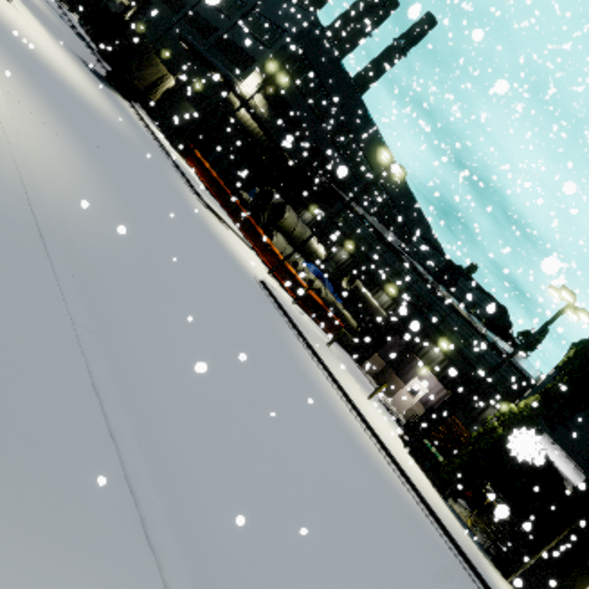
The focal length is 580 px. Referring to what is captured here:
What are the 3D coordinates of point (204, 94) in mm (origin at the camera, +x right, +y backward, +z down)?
(-7106, -48235, -16111)

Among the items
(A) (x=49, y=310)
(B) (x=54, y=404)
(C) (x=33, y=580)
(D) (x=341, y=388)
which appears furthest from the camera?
(D) (x=341, y=388)

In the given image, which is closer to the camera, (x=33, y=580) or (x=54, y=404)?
(x=33, y=580)

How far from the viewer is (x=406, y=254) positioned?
42.9 metres

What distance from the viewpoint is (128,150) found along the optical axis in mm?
24937

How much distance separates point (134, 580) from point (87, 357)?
9.26 ft

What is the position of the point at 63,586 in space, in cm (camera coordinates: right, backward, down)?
(-149, -380, 191)

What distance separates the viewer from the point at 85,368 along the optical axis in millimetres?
6365

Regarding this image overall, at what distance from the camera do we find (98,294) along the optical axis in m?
9.25

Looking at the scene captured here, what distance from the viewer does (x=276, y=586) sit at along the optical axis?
6.71 m

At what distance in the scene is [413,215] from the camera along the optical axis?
6405 cm

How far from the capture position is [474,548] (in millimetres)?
20238

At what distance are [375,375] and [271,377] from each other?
2698cm

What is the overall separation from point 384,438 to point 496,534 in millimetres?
10022

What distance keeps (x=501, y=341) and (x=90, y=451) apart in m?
38.8

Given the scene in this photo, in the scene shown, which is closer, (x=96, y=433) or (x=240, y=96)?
(x=96, y=433)

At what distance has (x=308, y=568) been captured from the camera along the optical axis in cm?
784

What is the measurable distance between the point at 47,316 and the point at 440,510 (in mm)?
17476

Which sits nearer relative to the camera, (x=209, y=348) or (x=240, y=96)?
(x=209, y=348)

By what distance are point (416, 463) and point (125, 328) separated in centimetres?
1868

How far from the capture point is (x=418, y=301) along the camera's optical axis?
39.9 m

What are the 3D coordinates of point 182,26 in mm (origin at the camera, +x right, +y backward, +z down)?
(-10197, -56081, -24966)

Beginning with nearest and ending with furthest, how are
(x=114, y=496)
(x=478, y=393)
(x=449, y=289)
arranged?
(x=114, y=496), (x=478, y=393), (x=449, y=289)
